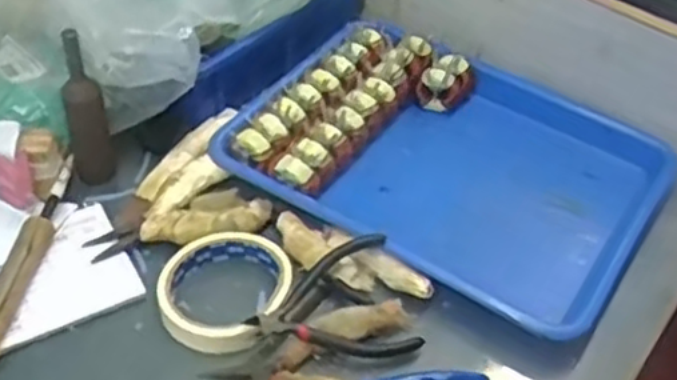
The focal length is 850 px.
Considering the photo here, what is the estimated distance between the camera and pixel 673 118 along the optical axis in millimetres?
733

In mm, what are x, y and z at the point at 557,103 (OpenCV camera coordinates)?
(198, -78, 758)

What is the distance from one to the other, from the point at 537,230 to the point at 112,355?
340 mm

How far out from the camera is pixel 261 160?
0.69 metres

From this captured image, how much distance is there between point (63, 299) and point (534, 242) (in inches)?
14.15

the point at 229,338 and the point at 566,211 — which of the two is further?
the point at 566,211

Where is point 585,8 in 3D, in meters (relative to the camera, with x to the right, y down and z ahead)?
(0.210, -0.154, 0.710)

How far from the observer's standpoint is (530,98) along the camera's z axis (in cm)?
76.4

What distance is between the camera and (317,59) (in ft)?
2.48

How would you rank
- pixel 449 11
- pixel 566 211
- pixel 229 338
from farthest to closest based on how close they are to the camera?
pixel 449 11, pixel 566 211, pixel 229 338

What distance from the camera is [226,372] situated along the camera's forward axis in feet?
1.90

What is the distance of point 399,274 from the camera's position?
2.051ft

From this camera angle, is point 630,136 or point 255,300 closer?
point 255,300

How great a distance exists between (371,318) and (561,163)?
0.850 ft

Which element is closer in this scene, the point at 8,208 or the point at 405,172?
the point at 8,208

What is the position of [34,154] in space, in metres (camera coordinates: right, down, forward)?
(-0.228, -0.027, 0.650)

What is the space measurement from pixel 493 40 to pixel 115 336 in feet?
1.43

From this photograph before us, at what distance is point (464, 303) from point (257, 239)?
0.16 m

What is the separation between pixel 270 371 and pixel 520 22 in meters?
0.40

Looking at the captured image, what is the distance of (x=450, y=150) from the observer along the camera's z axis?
2.474 feet

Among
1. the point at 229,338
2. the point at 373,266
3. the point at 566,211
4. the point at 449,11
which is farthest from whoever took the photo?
the point at 449,11

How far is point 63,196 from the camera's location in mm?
683

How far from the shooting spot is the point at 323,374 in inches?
22.58
